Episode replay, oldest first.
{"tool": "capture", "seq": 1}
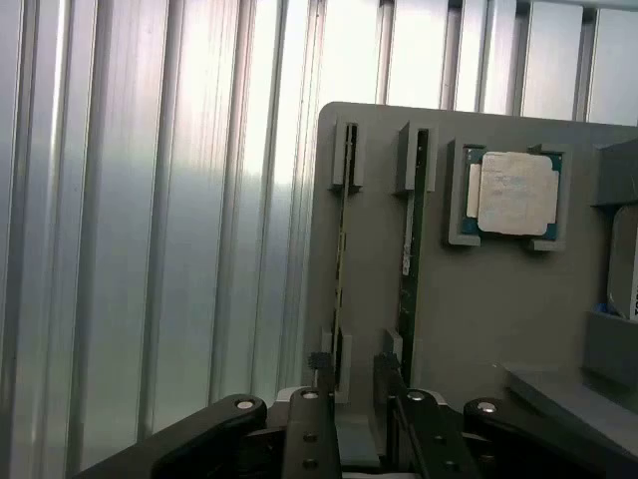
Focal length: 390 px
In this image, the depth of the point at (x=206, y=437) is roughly 0.085 metres.
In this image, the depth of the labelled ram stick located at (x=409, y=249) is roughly 0.205 metres.
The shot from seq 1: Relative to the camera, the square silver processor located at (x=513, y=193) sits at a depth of 0.206 metres.
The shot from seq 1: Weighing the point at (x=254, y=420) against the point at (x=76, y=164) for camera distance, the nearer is the point at (x=254, y=420).
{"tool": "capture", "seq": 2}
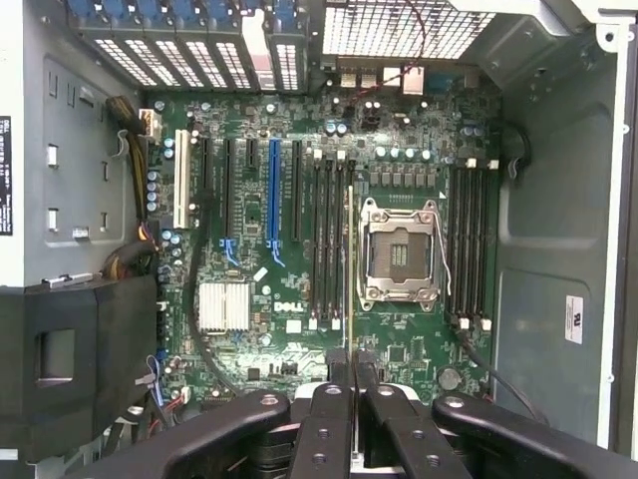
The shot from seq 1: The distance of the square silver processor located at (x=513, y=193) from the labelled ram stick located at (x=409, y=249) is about 0.063 metres.
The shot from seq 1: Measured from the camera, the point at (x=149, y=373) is 0.224 metres away.
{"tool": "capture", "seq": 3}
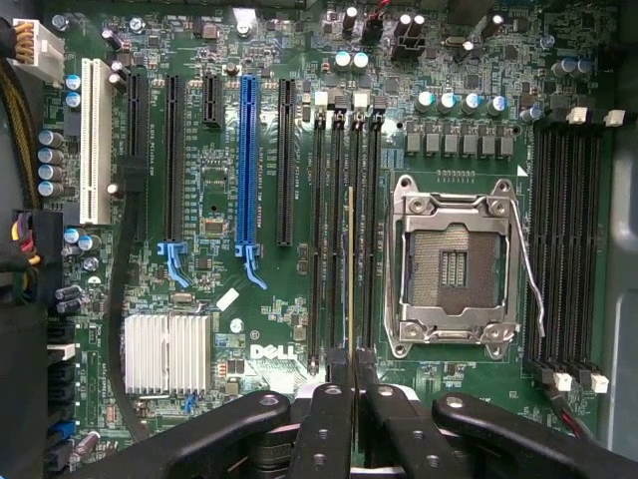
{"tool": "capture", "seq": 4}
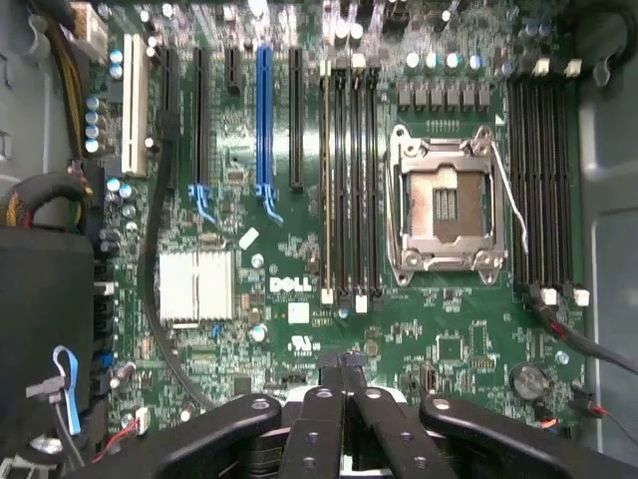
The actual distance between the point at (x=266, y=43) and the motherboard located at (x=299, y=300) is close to 0.169 metres.
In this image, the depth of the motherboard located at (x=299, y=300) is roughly 0.250 metres.
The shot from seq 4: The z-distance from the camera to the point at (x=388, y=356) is 0.249 metres.
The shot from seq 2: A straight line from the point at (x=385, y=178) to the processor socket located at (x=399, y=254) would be 0.070 metres long.
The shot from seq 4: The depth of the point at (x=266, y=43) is 0.257 metres.
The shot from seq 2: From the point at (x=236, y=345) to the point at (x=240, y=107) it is 0.217 metres.
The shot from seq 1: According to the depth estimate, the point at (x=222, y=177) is 0.223 metres from the camera.
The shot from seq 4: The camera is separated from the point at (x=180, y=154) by 0.252 metres.
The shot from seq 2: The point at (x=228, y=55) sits 0.280 metres from the camera.
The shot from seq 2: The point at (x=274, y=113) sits 0.356 metres from the camera.
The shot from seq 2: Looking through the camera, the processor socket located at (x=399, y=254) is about 0.359 metres away.
